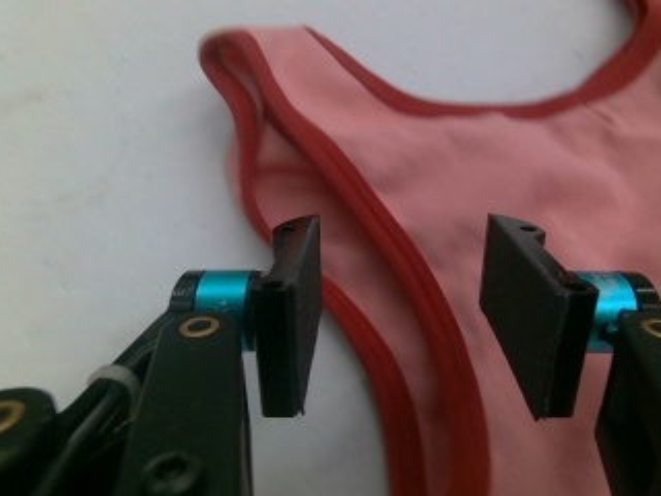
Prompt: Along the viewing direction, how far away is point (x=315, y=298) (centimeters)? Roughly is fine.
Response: About 9 centimeters

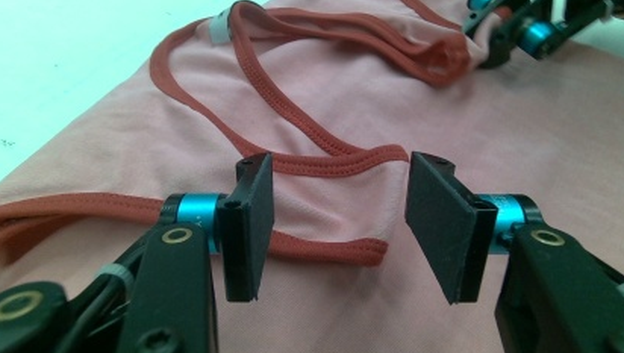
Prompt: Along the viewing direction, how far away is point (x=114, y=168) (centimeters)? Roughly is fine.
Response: About 12 centimeters

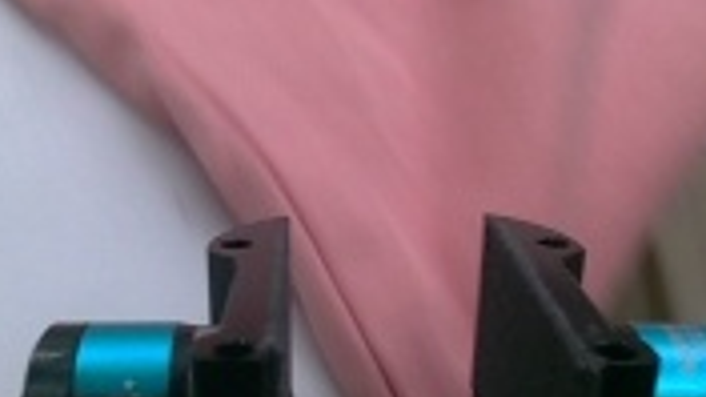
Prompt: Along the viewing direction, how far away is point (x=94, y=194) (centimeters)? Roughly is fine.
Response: About 14 centimeters

